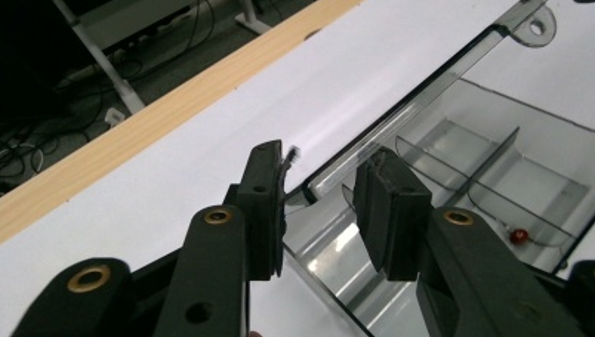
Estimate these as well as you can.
How far from the camera would you say pixel (x=82, y=99) is? Roughly is fine. Don't use digits. -> One hundred sixty centimetres
Out of pixel (x=45, y=148) and pixel (x=15, y=59), which one is the farther away? -> Pixel (x=45, y=148)
how far away is pixel (x=45, y=148) from pixel (x=15, y=59)
Roughly is fine. Don't use digits. -> Forty-three centimetres
Looking at this photo, what's the depth of pixel (x=98, y=16)? Roughly is fine. Don't use digits. -> One hundred thirty-one centimetres
In this image, is pixel (x=512, y=104) over 31 centimetres away from the camera? True or false? -> False
Please tell me the depth of pixel (x=253, y=184) as seen from the camera. Roughly is fine. Don't use digits. -> Eight centimetres
Depth of pixel (x=213, y=110) from the viewer? Roughly is fine. Don't use digits. -> Thirty-four centimetres
